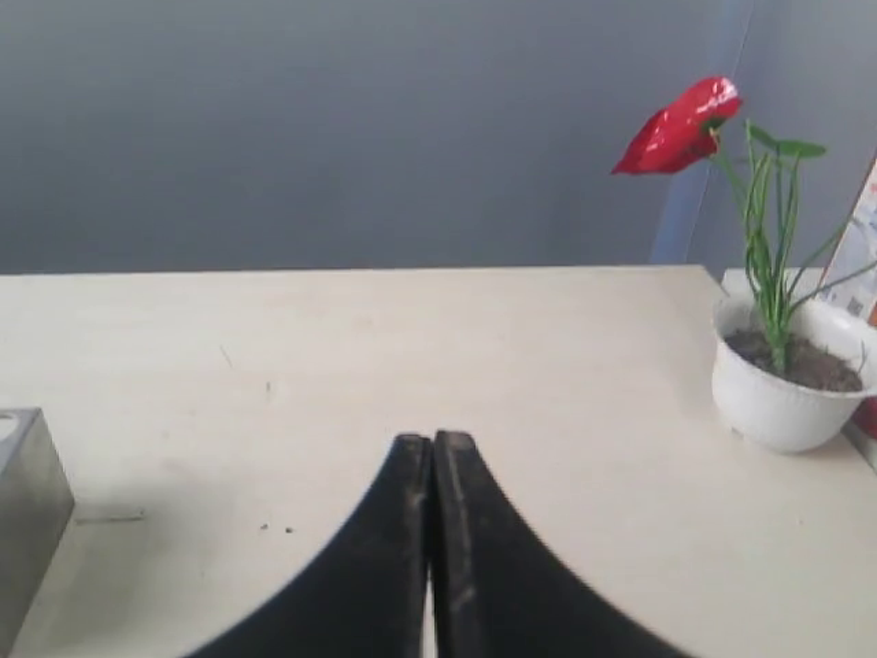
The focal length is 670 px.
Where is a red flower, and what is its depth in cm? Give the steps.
Position in the image: (681, 124)
Edges: (659, 111), (698, 161)
Size in the image = sqrt((698 - 659)^2 + (161 - 111)^2) = 63 px
True size ≈ 6.2 cm
Depth = focal length * true size / size in the image = 670 * 6.2 / 63 = 65.9 cm
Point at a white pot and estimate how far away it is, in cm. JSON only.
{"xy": [781, 391], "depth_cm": 47.6}
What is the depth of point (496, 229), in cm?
104.9
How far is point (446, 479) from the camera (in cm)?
9.7
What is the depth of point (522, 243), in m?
1.067
